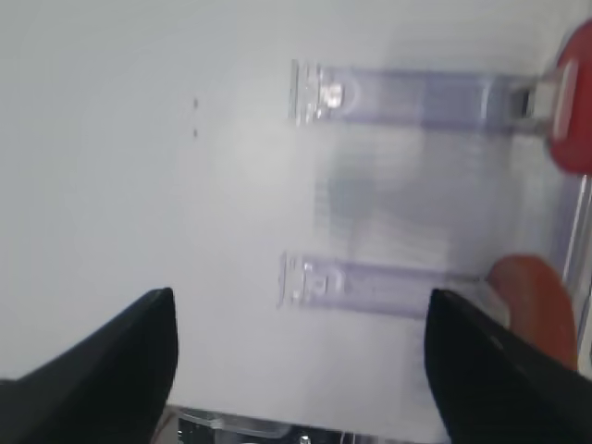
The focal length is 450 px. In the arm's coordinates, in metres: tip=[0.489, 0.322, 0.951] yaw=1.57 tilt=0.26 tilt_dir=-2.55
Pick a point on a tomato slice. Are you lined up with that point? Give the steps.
Tomato slice: at (575, 111)
Where the gripper would land: (336, 202)
Offset right in the image ≈ 0.114 m
Offset up in the image ≈ 0.054 m
Image right, in the arm's axes = (cos(yaw), sin(yaw)) = (cos(1.57), sin(1.57)) = (0.001, 1.000)
Image up, in the arm's axes = (-sin(yaw), cos(yaw)) = (-1.000, 0.001)
Move = offset right × image right + offset up × image up = 0.114 × (0.001, 1.000) + 0.054 × (-1.000, 0.001) = (-0.054, 0.114) m
Goal = tip + move = (0.489, 0.322) + (-0.054, 0.114) = (0.435, 0.436) m
Length of the move = √((-0.054)² + 0.114²) = 0.126 m
Lined up (within 0.02 m)? 0.126 ≥ 0.02, so no
